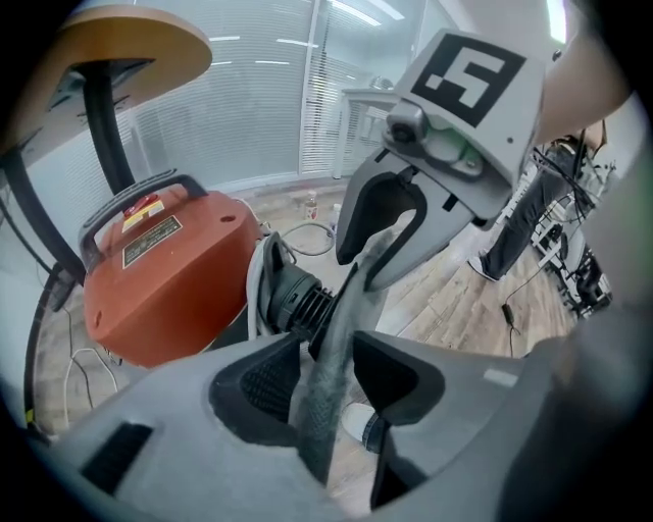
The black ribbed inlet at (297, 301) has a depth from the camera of 119mm.
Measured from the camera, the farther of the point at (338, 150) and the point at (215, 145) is the point at (338, 150).
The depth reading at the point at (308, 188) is 1134mm.
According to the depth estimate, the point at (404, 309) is 558mm from the camera.
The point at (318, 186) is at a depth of 1180mm.
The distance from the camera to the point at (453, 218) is 80mm.
